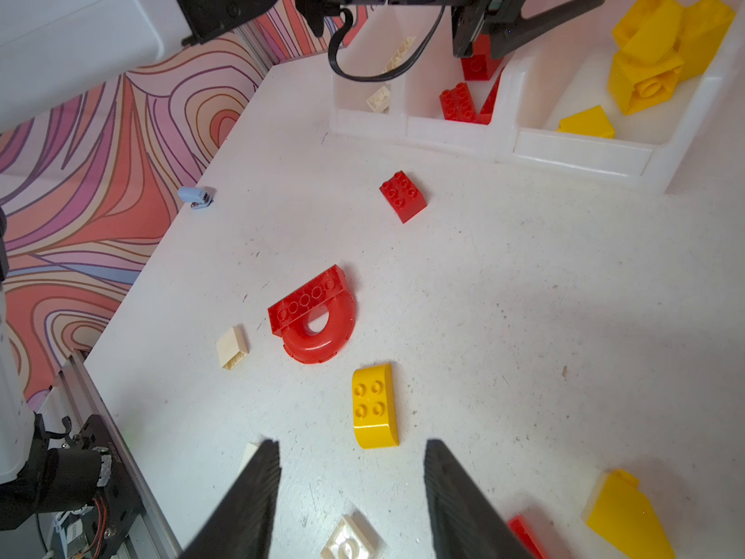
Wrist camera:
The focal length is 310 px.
how much further forward from the fingertips to the yellow sloped plastic brick at (620, 515)
In centimeters, please. Just the number.
3.3
distance left right from fingers to the yellow sloped plastic brick at (620, 515) in centimeters?
14.1 to the right
vertical gripper-frame offset to the yellow sloped plastic brick at (620, 515) in centimeters?
8.8 down
